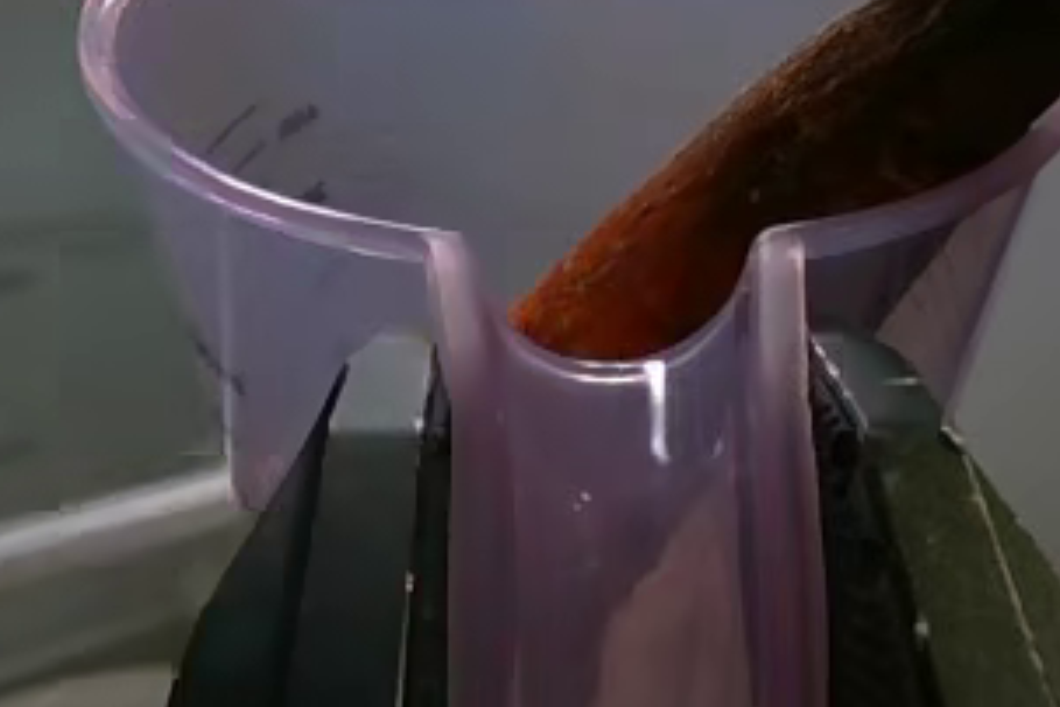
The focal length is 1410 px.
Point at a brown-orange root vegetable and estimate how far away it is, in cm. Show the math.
Pixel: (858, 124)
Edge pixels: (806, 42), (917, 195)
Apparent size = sqrt((917 - 806)^2 + (195 - 42)^2) = 189 px
Real size: about 1.5 cm
Distance = focal length * real size / apparent size = 1410 * 1.5 / 189 = 11.2 cm
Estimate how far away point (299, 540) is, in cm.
7.6
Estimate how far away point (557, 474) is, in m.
0.10
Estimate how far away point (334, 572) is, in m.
0.07
